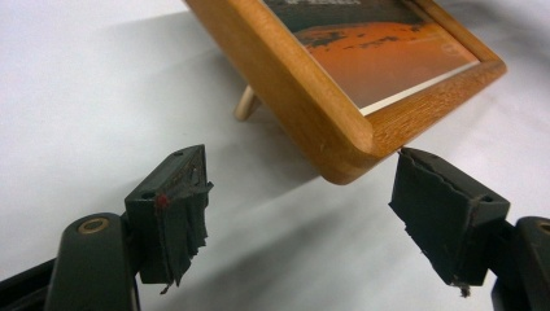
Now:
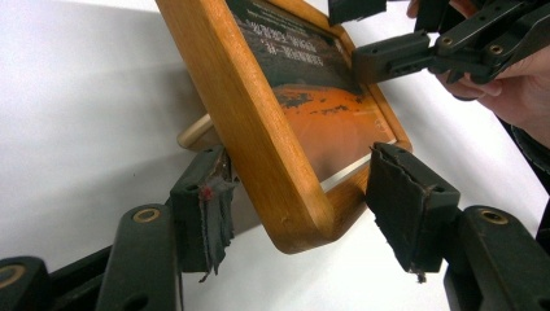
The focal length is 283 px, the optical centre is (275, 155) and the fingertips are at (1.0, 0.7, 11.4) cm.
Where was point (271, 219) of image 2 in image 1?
[313, 152]
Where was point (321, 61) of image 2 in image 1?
[357, 1]
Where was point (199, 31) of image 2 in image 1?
[213, 3]
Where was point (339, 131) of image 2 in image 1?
[386, 61]
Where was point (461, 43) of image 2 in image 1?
out of view
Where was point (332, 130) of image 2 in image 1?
[376, 61]
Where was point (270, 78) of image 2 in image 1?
[290, 24]
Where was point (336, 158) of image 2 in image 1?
[383, 86]
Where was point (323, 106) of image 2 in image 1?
[362, 41]
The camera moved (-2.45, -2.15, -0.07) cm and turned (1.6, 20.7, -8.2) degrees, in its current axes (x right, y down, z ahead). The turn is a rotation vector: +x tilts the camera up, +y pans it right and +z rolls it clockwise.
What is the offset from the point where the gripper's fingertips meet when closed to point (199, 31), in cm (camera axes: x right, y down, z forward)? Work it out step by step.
Match in image 1: (213, 3)
Lens distortion: small
Corrected for the turn = (213, 3) rotated by (-1.6, -20.7, 8.2) degrees = (120, -24)
Disparity in x = 120 − 199 = -79 px
Pixels from centre = 120 − 275 = -155 px
Depth = (focal length × move right − pixels from centre × move ahead) / disparity = (283 × (-2.45) − (-155) × (-0.07)) / (-79) = (-693.35 − 10.85) / (-79) = -704.2 / (-79) = 8.9 cm
Right of the camera = (x − centre x) × depth / focal length = (199 − 275) × 8.9 / 283 = -2.4 cm
Down from the camera = (y − centre y) × depth / focal length = (31 − 155) × 8.9 / 283 = -3.9 cm
Offset = (right, down, depth) − fingertips = (-2.4, -3.9, 8.9) − (1.0, 0.7, 11.4) = (-3.4, -4.6, -2.5) cm
Is that point where the fingertips would close? no
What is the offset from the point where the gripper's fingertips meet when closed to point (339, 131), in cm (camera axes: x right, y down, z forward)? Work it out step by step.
Match in image 1: (386, 61)
Lens distortion: small
Corrected for the turn = (386, 61) rotated by (-1.6, -20.7, 8.2) degrees = (289, 85)
Disparity in x = 289 − 339 = -50 px
Pixels from centre = 289 − 275 = 14 px
Depth = (focal length × move right − pixels from centre × move ahead) / disparity = (283 × (-2.45) − 14 × (-0.07)) / (-50) = (-693.35 − (-0.98)) / (-50) = -692.37 / (-50) = 13.8 cm
Right of the camera = (x − centre x) × depth / focal length = (339 − 275) × 13.8 / 283 = 3.1 cm
Down from the camera = (y − centre y) × depth / focal length = (131 − 155) × 13.8 / 283 = -1.2 cm
Offset = (right, down, depth) − fingertips = (3.1, -1.2, 13.8) − (1.0, 0.7, 11.4) = (2.1, -1.9, 2.4) cm
Is that point where the fingertips would close? no
